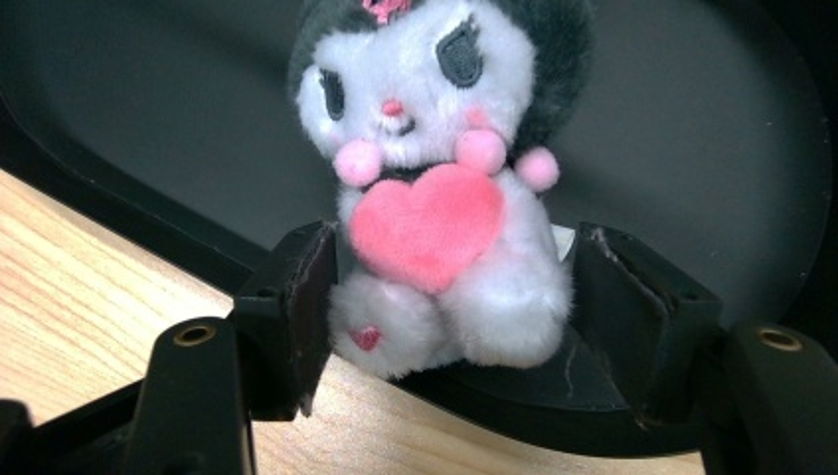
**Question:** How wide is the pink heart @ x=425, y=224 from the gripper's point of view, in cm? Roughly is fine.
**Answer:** 2cm

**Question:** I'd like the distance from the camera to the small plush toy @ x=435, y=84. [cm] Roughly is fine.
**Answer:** 9cm

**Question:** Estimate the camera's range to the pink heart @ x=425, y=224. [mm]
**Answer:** 73mm

